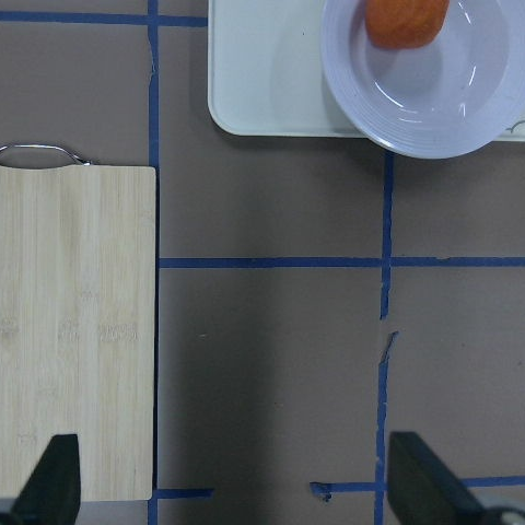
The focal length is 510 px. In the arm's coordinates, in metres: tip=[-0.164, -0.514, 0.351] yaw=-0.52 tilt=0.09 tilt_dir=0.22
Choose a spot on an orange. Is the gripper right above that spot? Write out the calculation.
Orange: pixel (399, 24)
Spot straight below the gripper: (180, 304)
Offset right in the picture ~ 0.198 m
Offset up in the picture ~ 0.258 m
Picture right, in the arm's axes = (cos(yaw), sin(yaw)) = (cos(-0.52), sin(-0.52)) = (0.868, -0.497)
Picture up, in the arm's axes = (-sin(yaw), cos(yaw)) = (0.497, 0.868)
Move = offset right * picture right + offset up * picture up = 0.198 * (0.868, -0.497) + 0.258 * (0.497, 0.868) = (0.300, 0.126) m
New position = tip + move = (-0.164, -0.514) + (0.300, 0.126) = (0.136, -0.388) m
Distance to move = sqrt(0.300**2 + 0.126**2) = 0.325 m
Lined up (within 0.02 m)? 0.325 >= 0.02, so no
